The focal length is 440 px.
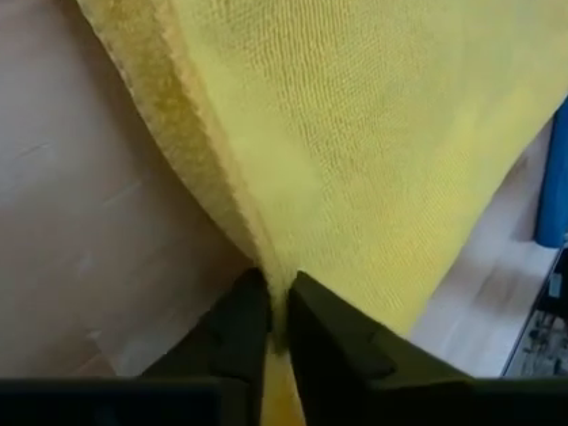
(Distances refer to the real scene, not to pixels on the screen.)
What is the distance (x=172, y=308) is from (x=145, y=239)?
0.75 inches

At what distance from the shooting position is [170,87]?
0.266 ft

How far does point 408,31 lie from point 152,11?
89mm

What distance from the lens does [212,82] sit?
0.091 m

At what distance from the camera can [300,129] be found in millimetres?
112

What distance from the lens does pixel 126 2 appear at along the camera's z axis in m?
0.073

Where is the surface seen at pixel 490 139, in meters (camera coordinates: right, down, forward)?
(0.087, -0.032, 0.197)

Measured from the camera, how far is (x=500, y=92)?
0.648 feet

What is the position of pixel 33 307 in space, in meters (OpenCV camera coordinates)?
(-0.045, 0.017, 0.075)

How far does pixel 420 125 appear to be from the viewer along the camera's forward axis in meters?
0.153

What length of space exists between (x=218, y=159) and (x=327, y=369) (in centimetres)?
4.6

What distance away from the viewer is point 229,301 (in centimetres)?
8.4

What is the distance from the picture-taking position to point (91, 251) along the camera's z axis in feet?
0.273

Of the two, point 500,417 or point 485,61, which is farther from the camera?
point 485,61

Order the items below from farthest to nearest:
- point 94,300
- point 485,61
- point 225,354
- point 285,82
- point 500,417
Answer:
point 485,61, point 285,82, point 94,300, point 225,354, point 500,417

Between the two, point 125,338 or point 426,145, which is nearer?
point 125,338

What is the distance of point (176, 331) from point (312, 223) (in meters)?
0.045

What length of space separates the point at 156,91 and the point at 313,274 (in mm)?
66

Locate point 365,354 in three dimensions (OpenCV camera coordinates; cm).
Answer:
(1.2, 2.1, 6.5)

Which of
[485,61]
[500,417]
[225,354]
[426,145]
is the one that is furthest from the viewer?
[485,61]

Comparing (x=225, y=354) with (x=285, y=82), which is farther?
(x=285, y=82)

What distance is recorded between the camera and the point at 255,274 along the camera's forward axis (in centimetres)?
10.0
